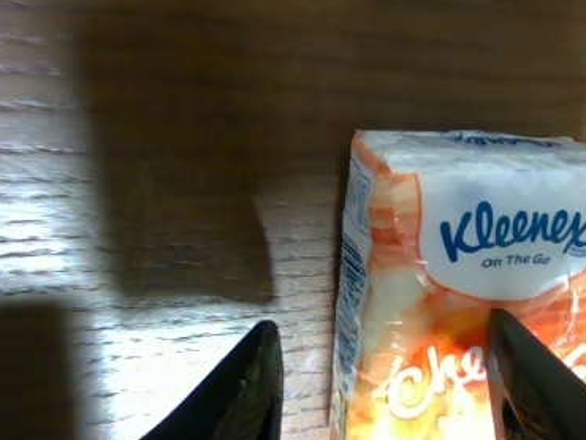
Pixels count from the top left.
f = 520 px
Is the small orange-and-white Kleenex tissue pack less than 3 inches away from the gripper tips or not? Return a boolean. True
